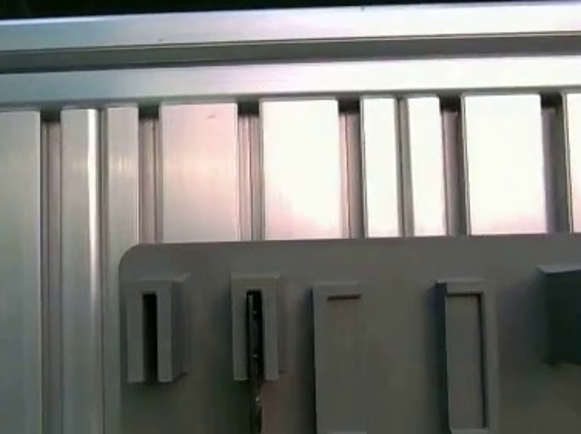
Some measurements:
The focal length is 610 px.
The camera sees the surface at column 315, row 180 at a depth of 24.2cm.
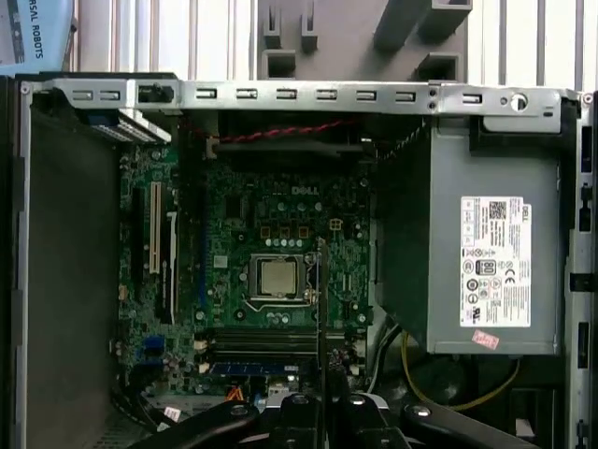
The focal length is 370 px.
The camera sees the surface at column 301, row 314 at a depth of 36.0cm.
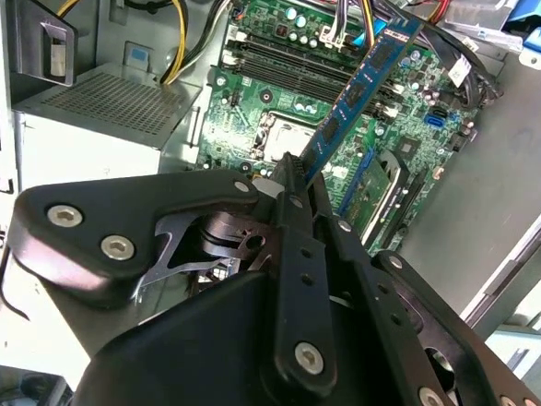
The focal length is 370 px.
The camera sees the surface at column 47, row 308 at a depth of 7.0cm.
